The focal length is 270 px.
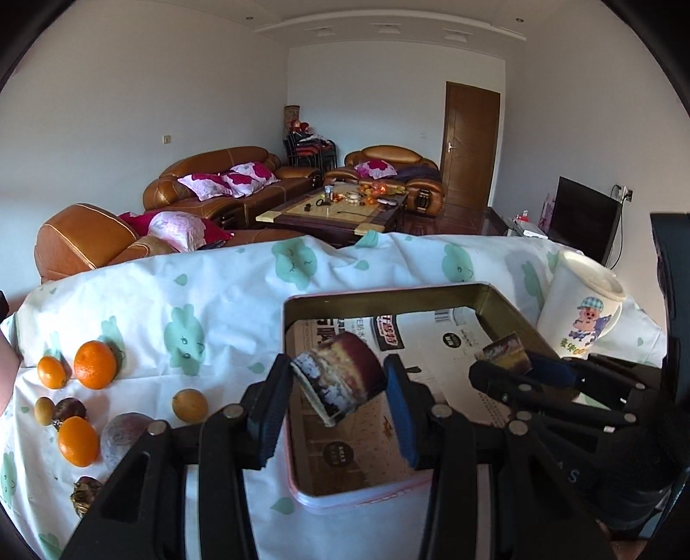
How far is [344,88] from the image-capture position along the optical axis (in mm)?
3317

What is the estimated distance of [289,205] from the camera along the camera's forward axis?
176.2 cm

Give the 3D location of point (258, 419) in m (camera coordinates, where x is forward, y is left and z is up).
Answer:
(0.072, 0.024, -0.039)

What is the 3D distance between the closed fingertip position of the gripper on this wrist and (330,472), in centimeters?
7.4

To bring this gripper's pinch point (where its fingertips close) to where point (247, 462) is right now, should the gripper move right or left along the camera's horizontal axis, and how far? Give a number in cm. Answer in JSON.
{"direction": "left", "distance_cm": 2.6}

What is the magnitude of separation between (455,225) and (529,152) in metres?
1.51

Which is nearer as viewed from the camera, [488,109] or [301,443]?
[301,443]

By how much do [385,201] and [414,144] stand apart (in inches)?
99.55

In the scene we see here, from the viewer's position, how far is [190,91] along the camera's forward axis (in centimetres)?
190.7

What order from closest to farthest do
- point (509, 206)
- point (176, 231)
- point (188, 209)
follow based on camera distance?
point (176, 231) < point (188, 209) < point (509, 206)

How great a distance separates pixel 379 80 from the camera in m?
3.13

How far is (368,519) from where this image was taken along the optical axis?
109mm

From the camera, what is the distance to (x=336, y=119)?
3.64 meters

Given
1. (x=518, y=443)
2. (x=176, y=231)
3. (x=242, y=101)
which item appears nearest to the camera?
(x=518, y=443)

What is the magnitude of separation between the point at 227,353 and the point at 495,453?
208 millimetres

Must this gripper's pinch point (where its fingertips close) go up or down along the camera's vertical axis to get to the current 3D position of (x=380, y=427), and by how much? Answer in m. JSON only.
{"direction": "down", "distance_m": 0.056}

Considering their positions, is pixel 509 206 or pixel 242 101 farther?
pixel 509 206

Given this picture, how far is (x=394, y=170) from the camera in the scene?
3210 millimetres

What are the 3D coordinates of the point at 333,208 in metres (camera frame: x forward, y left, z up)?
(1.702, 0.027, 0.576)

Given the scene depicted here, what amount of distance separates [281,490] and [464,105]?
4.70 m

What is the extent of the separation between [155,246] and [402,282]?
102.5 cm

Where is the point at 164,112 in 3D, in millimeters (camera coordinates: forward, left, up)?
(1735, 1740, 1838)

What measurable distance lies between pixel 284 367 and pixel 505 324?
8.21 inches

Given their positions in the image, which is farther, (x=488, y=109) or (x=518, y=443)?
(x=488, y=109)

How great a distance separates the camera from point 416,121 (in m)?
3.36

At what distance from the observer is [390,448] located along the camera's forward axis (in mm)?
149

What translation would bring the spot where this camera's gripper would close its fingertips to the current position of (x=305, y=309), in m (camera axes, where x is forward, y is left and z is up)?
(0.086, 0.026, 0.023)
